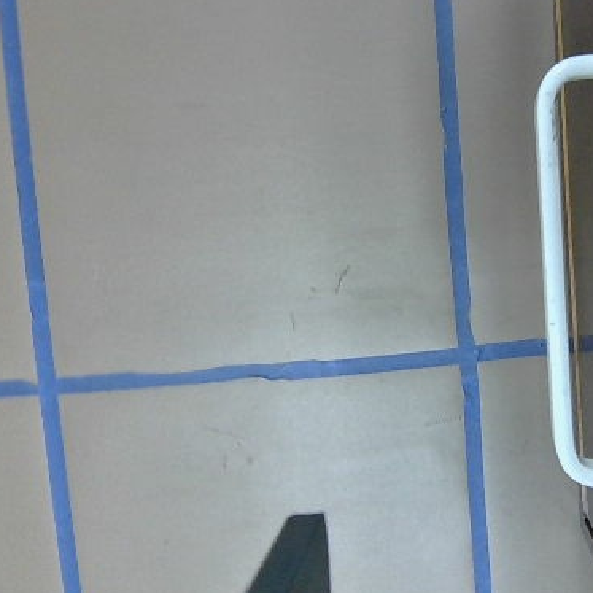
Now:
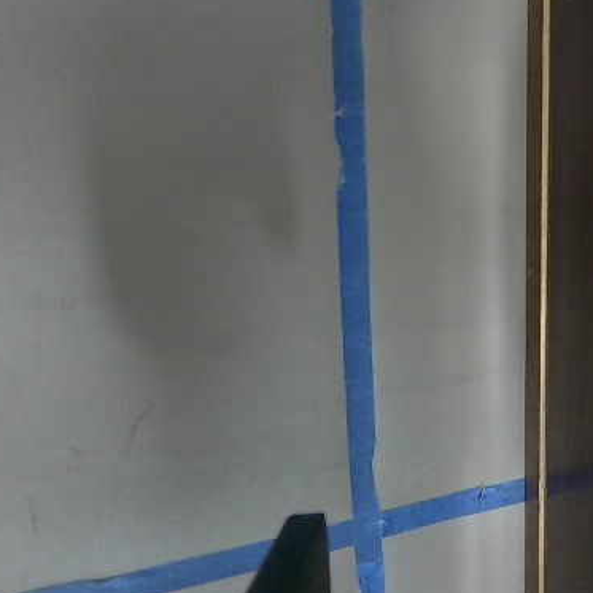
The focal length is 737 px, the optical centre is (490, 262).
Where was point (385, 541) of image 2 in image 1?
[479, 364]
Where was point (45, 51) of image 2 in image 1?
[300, 88]
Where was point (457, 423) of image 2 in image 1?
[521, 294]
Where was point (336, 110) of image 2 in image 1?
[441, 107]
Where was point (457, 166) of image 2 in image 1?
[514, 135]
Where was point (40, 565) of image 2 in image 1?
[295, 348]
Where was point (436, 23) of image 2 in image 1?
[497, 53]
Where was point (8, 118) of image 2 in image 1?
[284, 121]
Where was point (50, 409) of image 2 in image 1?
[301, 266]
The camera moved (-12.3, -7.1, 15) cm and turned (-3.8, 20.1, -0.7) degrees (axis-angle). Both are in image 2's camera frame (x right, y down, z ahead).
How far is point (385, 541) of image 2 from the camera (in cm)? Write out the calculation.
Match in image 1: (479, 364)
Lens distortion: small
With the camera's turn undone = (479, 364) rotated by (3.8, -20.1, 0.7) degrees = (208, 318)
Shift in y = 318 - 541 = -223 px
Pixels from centre = 318 - 262 = 56 px
Depth = (focal length * move down - pixels from centre * move ahead) / shift = (737 * (-7.1) - 56 * 15) / (-223) = (-5232.7 - 840) / (-223) = -6072.7 / (-223) = 27.2 cm
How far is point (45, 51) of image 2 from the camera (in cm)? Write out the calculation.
Match in image 1: (300, 88)
Lens distortion: small
With the camera's turn undone = (300, 88) rotated by (3.8, -20.1, 0.7) degrees = (-22, -6)
Shift in x = -22 - 45 = -67 px
Pixels from centre = -22 - 490 = -512 px
Depth = (focal length * move right - pixels from centre * move ahead) / shift = (737 * (-12.3) - (-512) * 15) / (-67) = (-9065.1 - (-7680)) / (-67) = -1385.1 / (-67) = 20.7 cm
